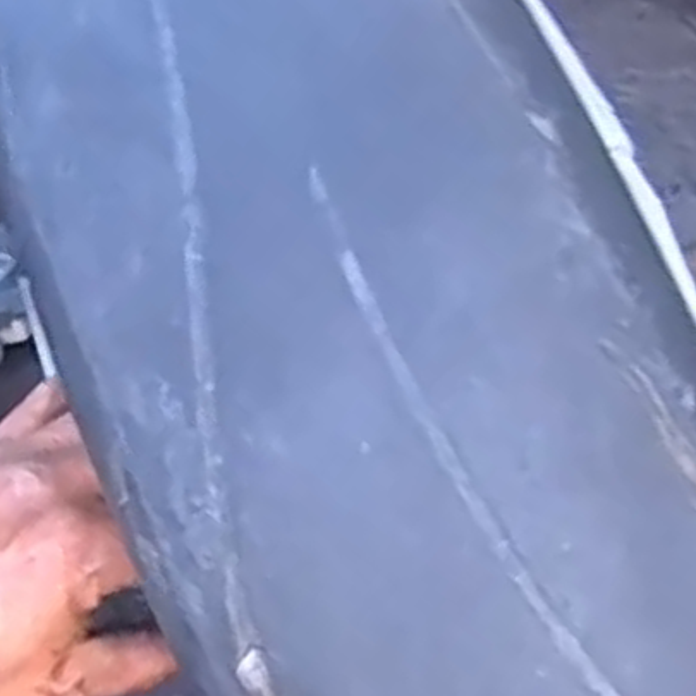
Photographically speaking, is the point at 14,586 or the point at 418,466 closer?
the point at 418,466

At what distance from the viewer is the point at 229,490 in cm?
22.9

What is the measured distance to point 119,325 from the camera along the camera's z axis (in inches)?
9.36

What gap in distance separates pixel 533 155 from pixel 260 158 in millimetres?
55

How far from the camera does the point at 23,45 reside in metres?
0.254

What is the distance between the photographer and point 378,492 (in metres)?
0.221

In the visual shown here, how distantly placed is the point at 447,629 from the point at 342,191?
86 mm

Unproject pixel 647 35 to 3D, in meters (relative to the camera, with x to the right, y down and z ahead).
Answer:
(0.302, -0.317, 1.189)

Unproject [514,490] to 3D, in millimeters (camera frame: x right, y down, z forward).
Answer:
(31, 27, 221)

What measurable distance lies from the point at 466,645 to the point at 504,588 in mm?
13

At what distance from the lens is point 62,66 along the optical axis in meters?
0.246

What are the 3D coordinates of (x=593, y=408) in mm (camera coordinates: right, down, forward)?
(46, 11, 225)

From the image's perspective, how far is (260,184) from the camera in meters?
0.229

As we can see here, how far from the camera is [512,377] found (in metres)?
0.222

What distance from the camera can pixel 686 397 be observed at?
0.785 feet

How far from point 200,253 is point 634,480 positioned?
0.094 metres

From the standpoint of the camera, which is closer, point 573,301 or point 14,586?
point 573,301

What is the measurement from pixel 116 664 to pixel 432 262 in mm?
216

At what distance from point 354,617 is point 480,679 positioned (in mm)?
26

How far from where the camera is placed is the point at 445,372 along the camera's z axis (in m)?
0.221
